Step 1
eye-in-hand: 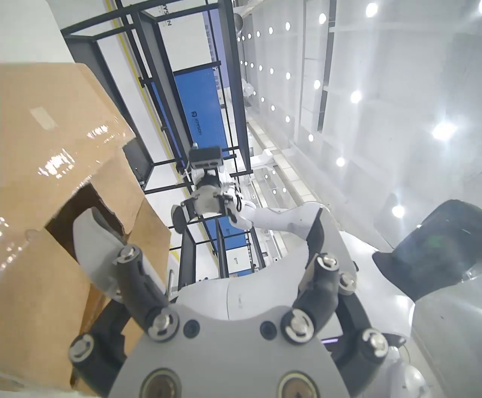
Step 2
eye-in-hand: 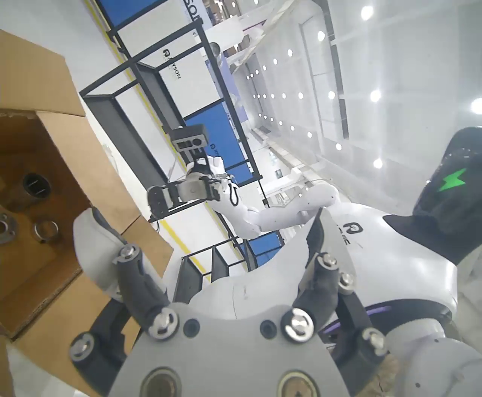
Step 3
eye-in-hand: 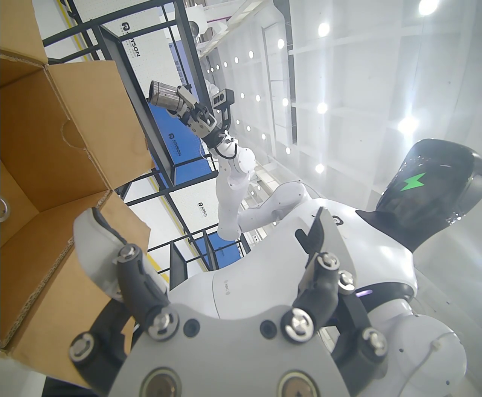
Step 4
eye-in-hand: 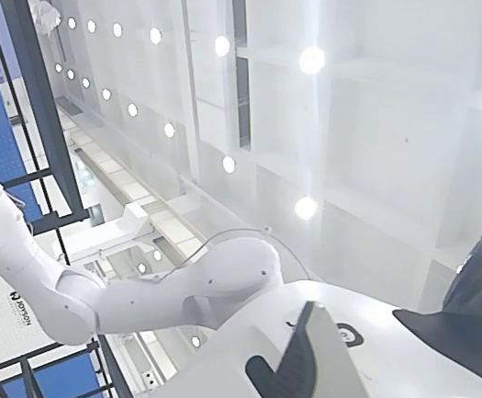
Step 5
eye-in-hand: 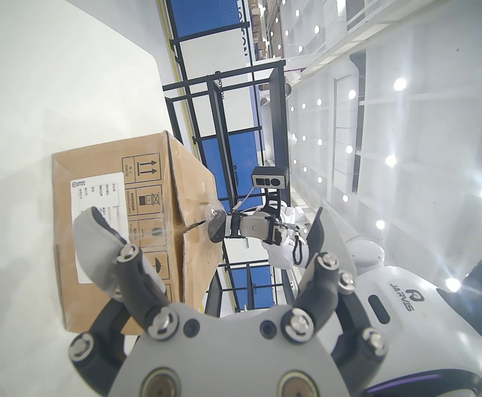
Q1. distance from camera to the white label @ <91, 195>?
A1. Approximately 0.21 m.

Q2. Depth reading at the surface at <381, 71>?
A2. Approximately 3.49 m.

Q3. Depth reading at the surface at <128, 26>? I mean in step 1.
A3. Approximately 0.81 m.

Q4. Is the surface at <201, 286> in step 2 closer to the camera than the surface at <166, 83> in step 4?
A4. Yes.

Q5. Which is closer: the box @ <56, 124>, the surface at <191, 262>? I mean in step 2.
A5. The box @ <56, 124>.

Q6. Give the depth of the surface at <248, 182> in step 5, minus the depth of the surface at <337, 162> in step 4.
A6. -1.86 m.

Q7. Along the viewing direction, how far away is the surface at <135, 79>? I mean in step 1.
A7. Approximately 2.24 m.

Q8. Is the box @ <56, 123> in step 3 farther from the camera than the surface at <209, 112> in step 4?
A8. No.

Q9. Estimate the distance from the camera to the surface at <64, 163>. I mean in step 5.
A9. Approximately 0.21 m.

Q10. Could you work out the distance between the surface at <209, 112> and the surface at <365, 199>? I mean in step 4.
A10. Approximately 2.30 m.

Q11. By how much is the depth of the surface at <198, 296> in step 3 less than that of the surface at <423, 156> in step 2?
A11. 2.85 m.

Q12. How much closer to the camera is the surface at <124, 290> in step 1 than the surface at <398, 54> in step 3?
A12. 2.46 m.

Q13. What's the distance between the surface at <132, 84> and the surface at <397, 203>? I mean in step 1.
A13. Approximately 5.28 m.

